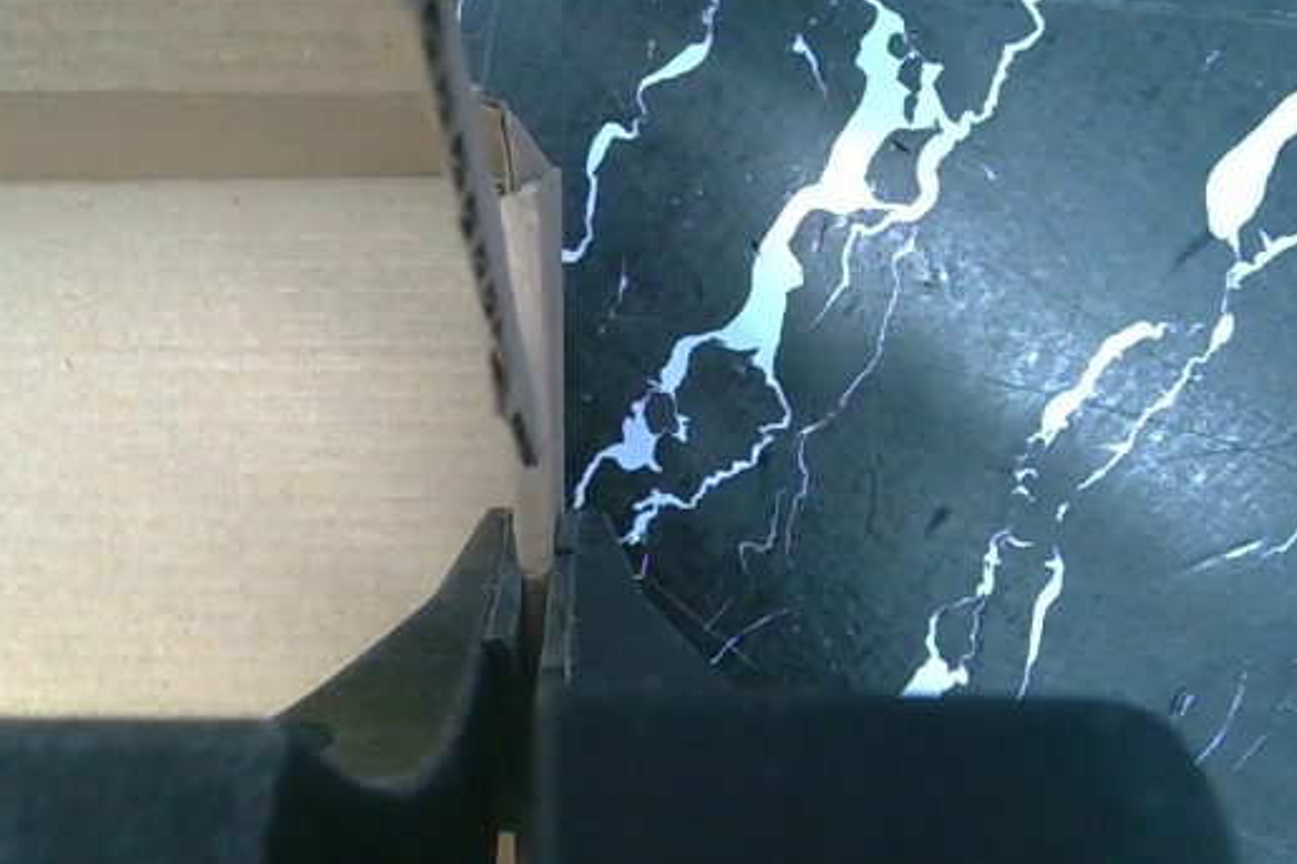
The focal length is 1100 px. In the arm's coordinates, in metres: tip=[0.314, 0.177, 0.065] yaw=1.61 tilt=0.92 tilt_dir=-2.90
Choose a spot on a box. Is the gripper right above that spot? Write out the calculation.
Box: at (18, 429)
Going straight down, the gripper lands at: (624, 506)
Gap right in the image ≈ -0.091 m
Gap up in the image ≈ 0.015 m
Image right, in the arm's axes = (cos(yaw), sin(yaw)) = (cos(1.61), sin(1.61)) = (-0.039, 0.999)
Image up, in the arm's axes = (-sin(yaw), cos(yaw)) = (-0.999, -0.039)
Move = gap right · image right + gap up · image up = -0.091 · (-0.039, 0.999) + 0.015 · (-0.999, -0.039) = (-0.011, -0.091) m
Goal = tip + move = (0.314, 0.177) + (-0.011, -0.091) = (0.303, 0.086) m
Distance to move = √((-0.011)² + (-0.091)²) = 0.092 m
Lined up (within 0.02 m)? 0.092 ≥ 0.02, so no
